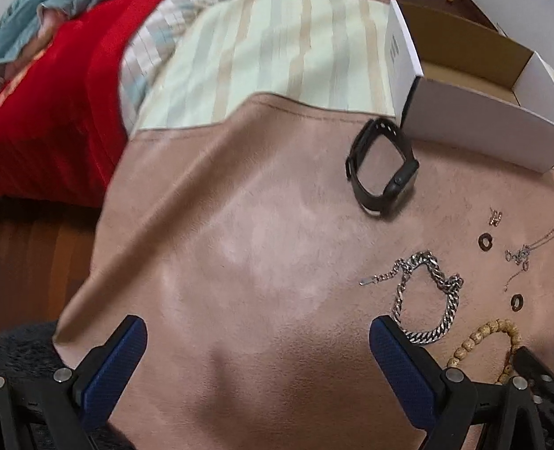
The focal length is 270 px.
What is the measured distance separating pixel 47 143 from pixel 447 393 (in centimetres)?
53.9

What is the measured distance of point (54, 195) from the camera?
1.555 ft

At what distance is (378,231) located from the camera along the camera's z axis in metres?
0.182

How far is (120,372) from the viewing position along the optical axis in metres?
0.076

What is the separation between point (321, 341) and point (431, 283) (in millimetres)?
88

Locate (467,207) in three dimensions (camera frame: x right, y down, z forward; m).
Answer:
(0.152, -0.016, 0.177)

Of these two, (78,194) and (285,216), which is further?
(78,194)

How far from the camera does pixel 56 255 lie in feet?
2.438

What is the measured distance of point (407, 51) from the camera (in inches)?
5.73

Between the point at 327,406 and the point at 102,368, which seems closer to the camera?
the point at 102,368

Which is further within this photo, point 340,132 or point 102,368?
point 340,132

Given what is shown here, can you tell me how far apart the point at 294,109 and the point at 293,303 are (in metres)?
0.152

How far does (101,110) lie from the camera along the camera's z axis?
0.859 feet

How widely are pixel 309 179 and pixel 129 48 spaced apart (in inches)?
11.02

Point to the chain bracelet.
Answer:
(426,291)

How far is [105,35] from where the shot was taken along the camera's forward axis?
0.240m

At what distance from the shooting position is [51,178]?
0.402m

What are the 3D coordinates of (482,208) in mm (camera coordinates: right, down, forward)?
(168, -15, 174)
